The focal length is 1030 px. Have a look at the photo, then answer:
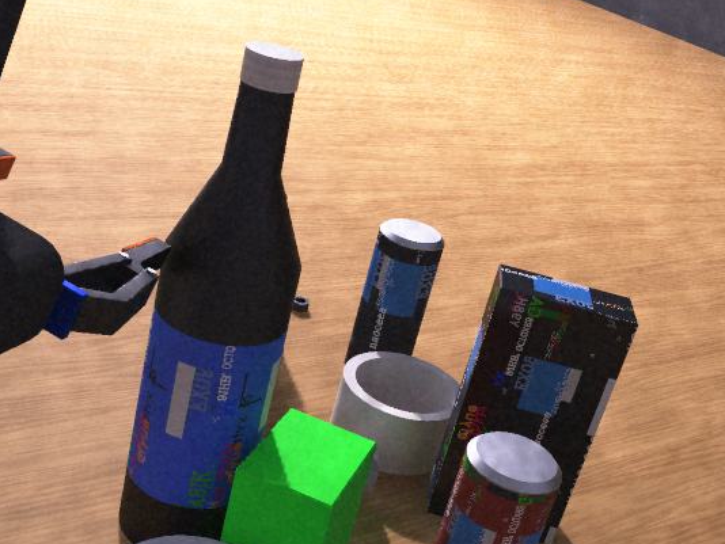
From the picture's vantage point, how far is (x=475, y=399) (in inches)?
26.29

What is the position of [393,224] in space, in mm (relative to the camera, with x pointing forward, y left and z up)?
(813, -24, 38)

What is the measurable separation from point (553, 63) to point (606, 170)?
2.648ft

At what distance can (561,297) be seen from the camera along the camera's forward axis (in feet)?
2.112

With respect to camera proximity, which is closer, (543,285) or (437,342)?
(543,285)

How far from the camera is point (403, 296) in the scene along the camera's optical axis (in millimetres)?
806

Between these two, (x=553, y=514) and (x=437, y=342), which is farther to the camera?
(x=437, y=342)

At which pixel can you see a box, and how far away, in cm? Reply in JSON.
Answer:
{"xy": [538, 376], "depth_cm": 65.6}

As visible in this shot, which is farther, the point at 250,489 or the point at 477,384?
the point at 477,384

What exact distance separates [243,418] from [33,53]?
41.52 inches

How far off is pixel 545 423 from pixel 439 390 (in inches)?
5.33

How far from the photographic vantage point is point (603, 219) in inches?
55.20

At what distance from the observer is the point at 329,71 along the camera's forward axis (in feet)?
5.875

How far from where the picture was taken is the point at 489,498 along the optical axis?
1.735ft

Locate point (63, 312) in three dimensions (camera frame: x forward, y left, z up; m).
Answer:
(0.415, 0.121, -0.016)

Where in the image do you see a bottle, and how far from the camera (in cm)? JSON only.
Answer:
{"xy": [217, 319], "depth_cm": 53.9}

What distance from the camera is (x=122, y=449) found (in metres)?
0.691

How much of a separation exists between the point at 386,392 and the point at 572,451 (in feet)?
0.596

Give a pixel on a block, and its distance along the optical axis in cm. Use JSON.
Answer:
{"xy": [299, 503], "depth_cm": 55.4}

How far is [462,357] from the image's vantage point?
93.1cm
